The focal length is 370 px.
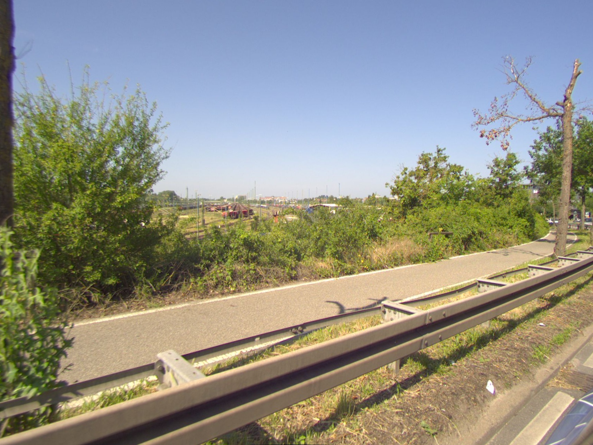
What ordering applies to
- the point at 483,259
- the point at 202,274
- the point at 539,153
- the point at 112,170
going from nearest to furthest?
the point at 112,170
the point at 202,274
the point at 483,259
the point at 539,153

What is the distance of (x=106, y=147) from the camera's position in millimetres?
4844

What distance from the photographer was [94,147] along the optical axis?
15.7 feet

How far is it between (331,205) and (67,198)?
6592 mm

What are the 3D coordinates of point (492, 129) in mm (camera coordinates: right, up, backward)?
(5764, 2629, -10820)

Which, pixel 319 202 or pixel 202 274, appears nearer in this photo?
pixel 202 274

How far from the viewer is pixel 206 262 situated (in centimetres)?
641

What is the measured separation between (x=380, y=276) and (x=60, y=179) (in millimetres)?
5991

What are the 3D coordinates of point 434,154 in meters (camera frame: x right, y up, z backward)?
(10.75, 5.09, -28.66)

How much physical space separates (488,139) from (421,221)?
4635 millimetres

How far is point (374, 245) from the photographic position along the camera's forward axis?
394 inches

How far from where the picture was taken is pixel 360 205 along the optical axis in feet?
37.7

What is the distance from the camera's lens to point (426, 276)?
26.9ft

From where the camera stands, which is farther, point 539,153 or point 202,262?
point 539,153

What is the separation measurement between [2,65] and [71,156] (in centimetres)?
312

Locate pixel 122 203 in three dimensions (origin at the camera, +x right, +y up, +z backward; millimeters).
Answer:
(-2471, 267, -5227)

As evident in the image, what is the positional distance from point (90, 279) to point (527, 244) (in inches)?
738

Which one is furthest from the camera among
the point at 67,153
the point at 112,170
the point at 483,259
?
the point at 483,259

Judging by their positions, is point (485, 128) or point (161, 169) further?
point (485, 128)

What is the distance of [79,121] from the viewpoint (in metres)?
4.60

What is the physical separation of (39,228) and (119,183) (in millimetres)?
1153

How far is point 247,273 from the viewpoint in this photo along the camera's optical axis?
6.40m

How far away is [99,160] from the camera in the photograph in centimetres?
472
